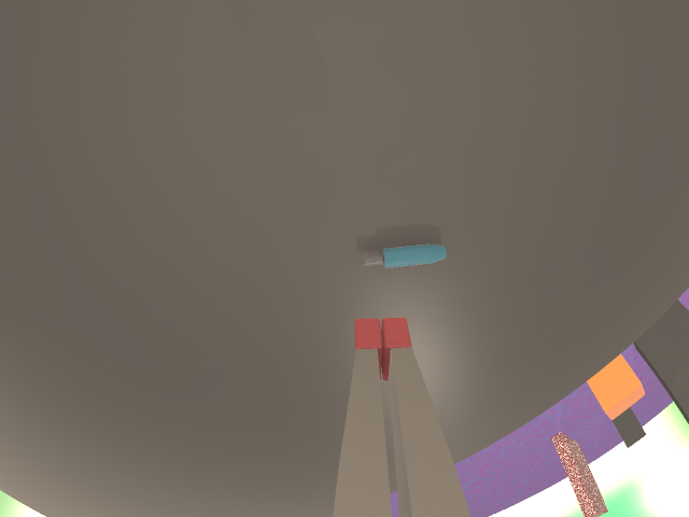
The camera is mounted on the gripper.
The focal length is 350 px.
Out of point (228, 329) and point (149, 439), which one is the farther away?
point (149, 439)
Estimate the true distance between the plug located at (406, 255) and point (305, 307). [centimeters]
about 6.6 centimeters
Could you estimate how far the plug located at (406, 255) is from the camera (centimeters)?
about 17.2 centimeters
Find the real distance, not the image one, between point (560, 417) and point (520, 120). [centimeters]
about 267.0 centimeters
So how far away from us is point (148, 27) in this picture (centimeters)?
about 11.2 centimeters
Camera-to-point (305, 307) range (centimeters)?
about 19.7 centimeters
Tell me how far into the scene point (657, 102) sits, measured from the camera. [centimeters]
about 13.6 centimeters
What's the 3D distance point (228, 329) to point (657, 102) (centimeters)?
about 30.1 centimeters
